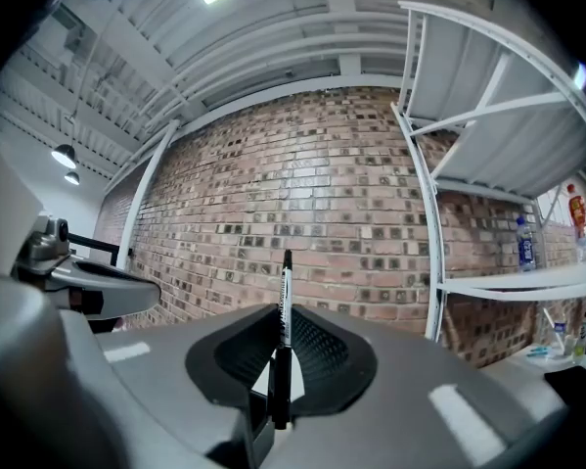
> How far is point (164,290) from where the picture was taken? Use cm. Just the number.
77.5
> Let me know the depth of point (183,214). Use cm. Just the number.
88.6
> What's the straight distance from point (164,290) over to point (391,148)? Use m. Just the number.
1.623
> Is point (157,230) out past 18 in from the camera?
yes
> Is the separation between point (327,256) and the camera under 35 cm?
no
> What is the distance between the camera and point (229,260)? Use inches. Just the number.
27.3
